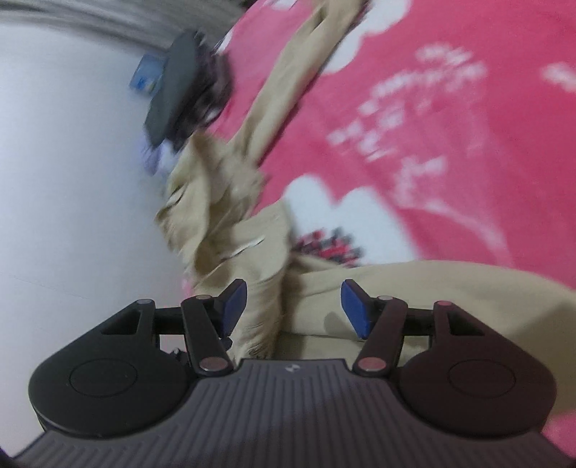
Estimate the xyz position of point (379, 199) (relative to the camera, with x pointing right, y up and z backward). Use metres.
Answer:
(0.079, 0.032, -0.238)

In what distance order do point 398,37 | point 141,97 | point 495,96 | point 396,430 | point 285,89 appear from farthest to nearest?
point 141,97 → point 285,89 → point 398,37 → point 495,96 → point 396,430

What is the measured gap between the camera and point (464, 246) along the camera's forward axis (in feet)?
0.56

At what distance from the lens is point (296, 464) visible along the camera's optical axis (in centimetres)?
3.3

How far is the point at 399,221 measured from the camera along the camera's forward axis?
21.9cm

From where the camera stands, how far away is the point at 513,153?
0.15 meters

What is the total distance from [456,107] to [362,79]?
0.434ft

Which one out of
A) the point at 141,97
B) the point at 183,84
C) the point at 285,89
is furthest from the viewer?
the point at 141,97

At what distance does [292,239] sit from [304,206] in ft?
0.14

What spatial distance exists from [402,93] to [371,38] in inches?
4.72

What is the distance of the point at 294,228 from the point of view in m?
0.32

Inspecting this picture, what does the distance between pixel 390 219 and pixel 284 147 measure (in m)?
0.20

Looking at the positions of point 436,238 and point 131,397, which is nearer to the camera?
point 131,397

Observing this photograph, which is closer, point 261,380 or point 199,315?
point 261,380

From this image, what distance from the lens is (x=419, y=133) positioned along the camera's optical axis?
0.21m

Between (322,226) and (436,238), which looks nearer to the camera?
(436,238)

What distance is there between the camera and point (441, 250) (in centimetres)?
18.5

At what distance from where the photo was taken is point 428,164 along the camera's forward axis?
205 millimetres

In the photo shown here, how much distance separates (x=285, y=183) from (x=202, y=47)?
54.8 cm

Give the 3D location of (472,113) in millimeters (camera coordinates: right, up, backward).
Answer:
(153, 104, -175)

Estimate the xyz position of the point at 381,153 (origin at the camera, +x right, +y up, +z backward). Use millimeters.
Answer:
(85, 80, -245)

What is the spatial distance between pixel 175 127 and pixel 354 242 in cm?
50.6

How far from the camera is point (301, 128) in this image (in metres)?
0.35
